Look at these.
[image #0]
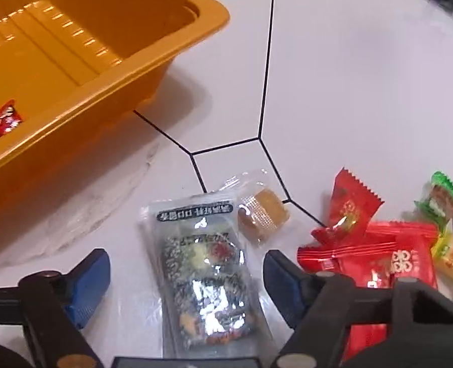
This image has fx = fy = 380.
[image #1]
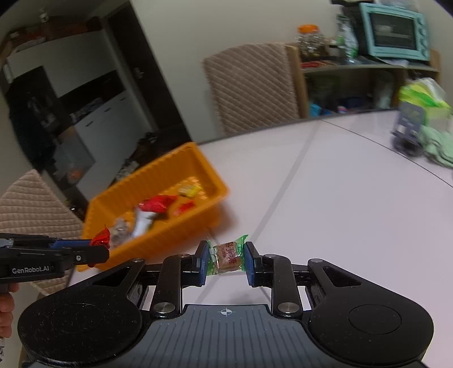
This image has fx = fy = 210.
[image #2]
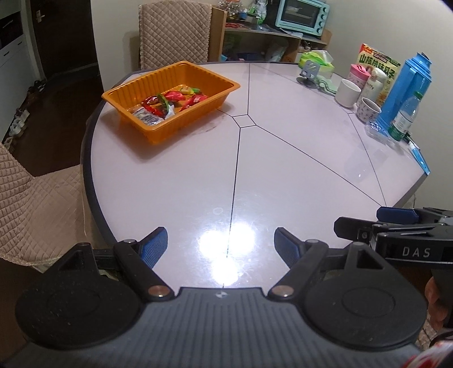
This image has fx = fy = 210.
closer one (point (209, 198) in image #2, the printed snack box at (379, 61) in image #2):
point (209, 198) in image #2
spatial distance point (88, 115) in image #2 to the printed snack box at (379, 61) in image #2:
2.105 meters
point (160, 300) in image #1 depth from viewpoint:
0.060 meters
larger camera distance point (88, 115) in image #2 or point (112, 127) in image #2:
point (88, 115) in image #2
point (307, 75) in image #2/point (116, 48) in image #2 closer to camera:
point (307, 75) in image #2
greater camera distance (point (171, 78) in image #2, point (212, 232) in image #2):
point (171, 78) in image #2
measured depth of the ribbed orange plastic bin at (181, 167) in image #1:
0.447 meters
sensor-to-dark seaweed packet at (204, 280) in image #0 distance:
0.150 meters
